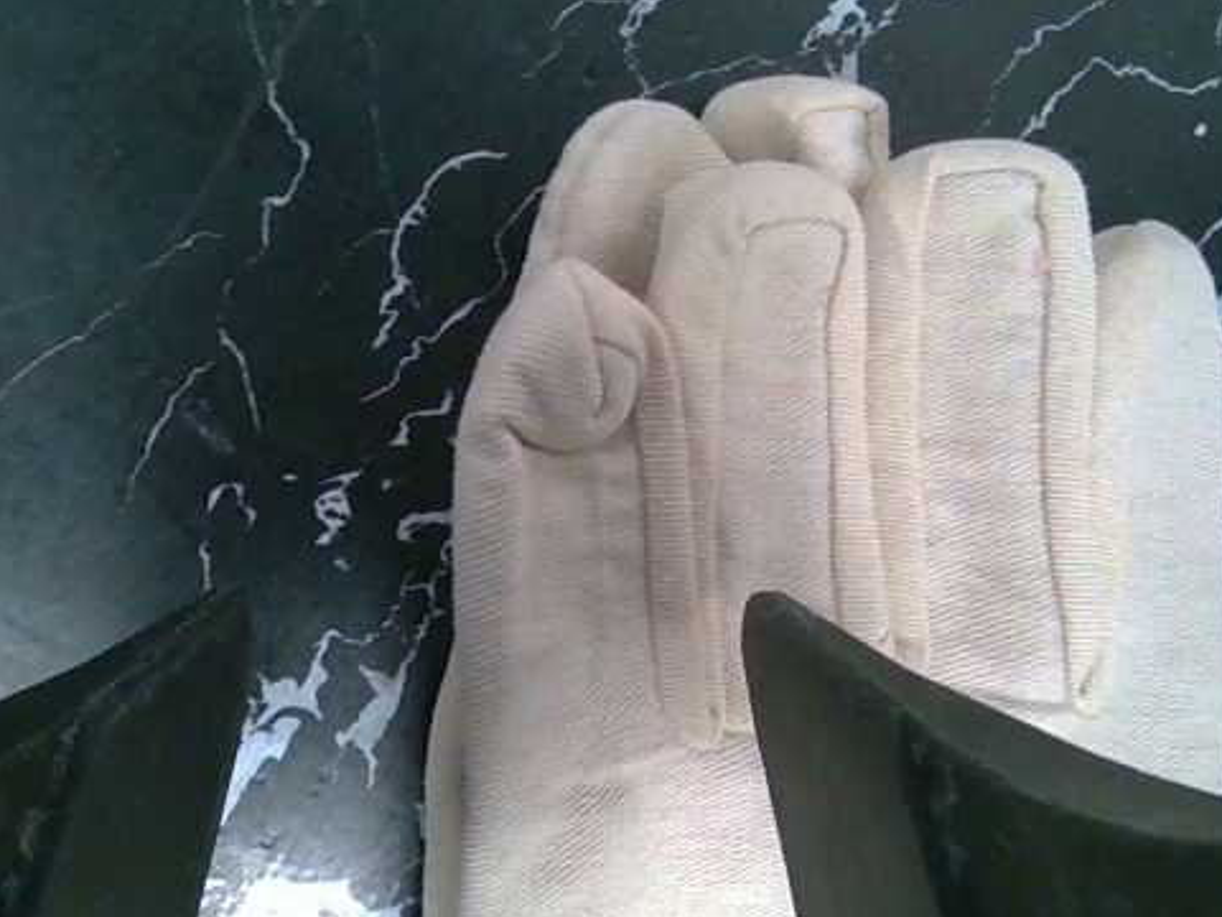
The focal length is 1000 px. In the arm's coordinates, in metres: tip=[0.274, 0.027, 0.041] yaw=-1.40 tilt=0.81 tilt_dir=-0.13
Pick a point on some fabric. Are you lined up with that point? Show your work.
Fabric: at (790, 362)
Going straight down, the gripper lands at: (497, 612)
Offset right in the image ≈ 0.043 m
Offset up in the image ≈ 0.037 m
Image right, in the arm's axes = (cos(yaw), sin(yaw)) = (cos(-1.40), sin(-1.40)) = (0.170, -0.985)
Image up, in the arm's axes = (-sin(yaw), cos(yaw)) = (0.985, 0.170)
Move = offset right · image right + offset up · image up = 0.043 · (0.170, -0.985) + 0.037 · (0.985, 0.170) = (0.044, -0.036) m
New position = tip + move = (0.274, 0.027) + (0.044, -0.036) = (0.318, -0.009) m
Distance to move = √(0.044² + (-0.036)²) = 0.057 m
Lined up (within 0.02 m)? 0.057 ≥ 0.02, so no
